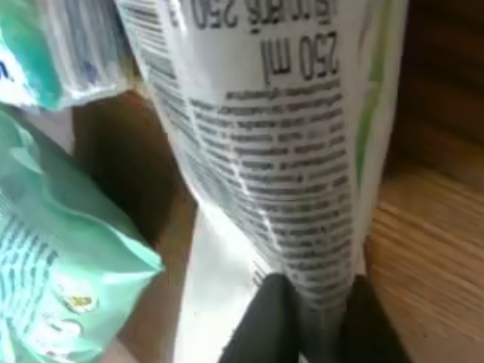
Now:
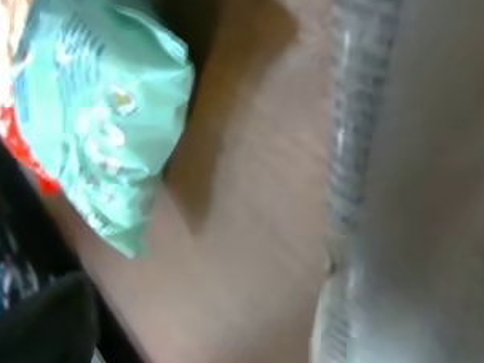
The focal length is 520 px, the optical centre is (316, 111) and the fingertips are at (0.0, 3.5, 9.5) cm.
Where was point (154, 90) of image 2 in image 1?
[117, 288]
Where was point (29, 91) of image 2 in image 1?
out of view
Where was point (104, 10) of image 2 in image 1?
[49, 208]
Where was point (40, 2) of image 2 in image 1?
out of view
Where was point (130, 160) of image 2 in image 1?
[82, 345]
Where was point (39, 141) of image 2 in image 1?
out of view
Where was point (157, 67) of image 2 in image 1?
[123, 271]
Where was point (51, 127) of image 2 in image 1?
out of view
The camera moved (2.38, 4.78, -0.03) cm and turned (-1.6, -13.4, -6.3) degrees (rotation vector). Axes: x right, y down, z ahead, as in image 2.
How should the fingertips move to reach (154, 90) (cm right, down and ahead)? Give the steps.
In image 1: (117, 288)
Lens distortion: small
Corrected for the turn = (117, 288) rotated by (1.6, 13.4, 6.3) degrees = (232, 247)
Parallax in y = 247 − 90 = 157 px
Pixels from centre = 247 − 111 = 136 px
Depth = (focal length × move down − pixels from centre × move ahead) ÷ parallax = (520 × 4.78 − 136 × (-0.03)) ÷ 157 = (2485.6 − (-4.08)) ÷ 157 = 2489.68 ÷ 157 = 15.9 cm
Right of the camera = (x − centre x) × depth ÷ focal length = (154 − 316) × 15.9 ÷ 520 = -5.0 cm
Down from the camera = (y − centre y) × depth ÷ focal length = (90 − 111) × 15.9 ÷ 520 = -0.6 cm
From the fingertips = (right, down, depth) − fingertips = (-5.0, -0.6, 15.9) − (0.0, 3.5, 9.5) = (-5.0, -4.1, 6.4) cm
Between the fingers? no
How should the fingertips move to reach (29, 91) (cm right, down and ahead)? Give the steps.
In image 1: out of view, so can't triangulate
Depth by eye ≈ 19.0 cm
Right of the camera = (x − centre x) × depth ÷ focal length = (29 − 316) × 19.0 ÷ 520 = -10.5 cm
Down from the camera = (y − centre y) × depth ÷ focal length = (91 − 111) × 19.0 ÷ 520 = -0.7 cm
From the fingertips = (right, down, depth) − fingertips = (-10.5, -0.7, 19.0) − (0.0, 3.5, 9.5) = (-10.5, -4.2, 9.5) cm
Between the fingers? no
